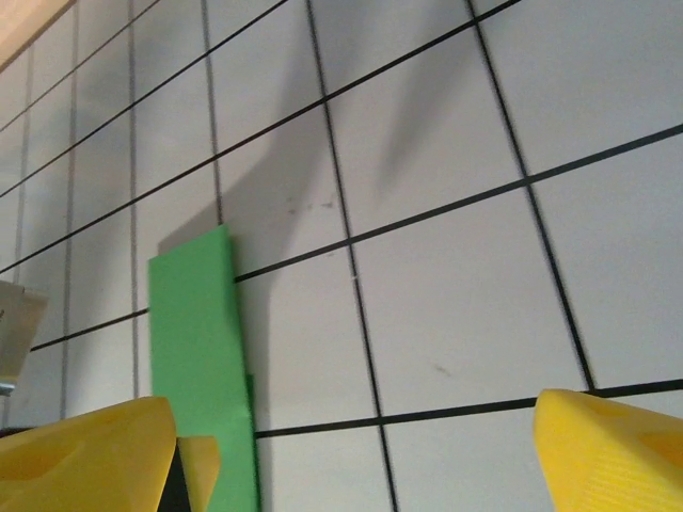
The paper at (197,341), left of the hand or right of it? Left.
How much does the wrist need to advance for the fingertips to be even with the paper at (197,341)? ~17.0 cm.
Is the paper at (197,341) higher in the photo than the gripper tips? Yes.
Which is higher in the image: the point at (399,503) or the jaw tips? The jaw tips.
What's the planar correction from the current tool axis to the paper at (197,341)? 10.3 cm left, 11.0 cm down.
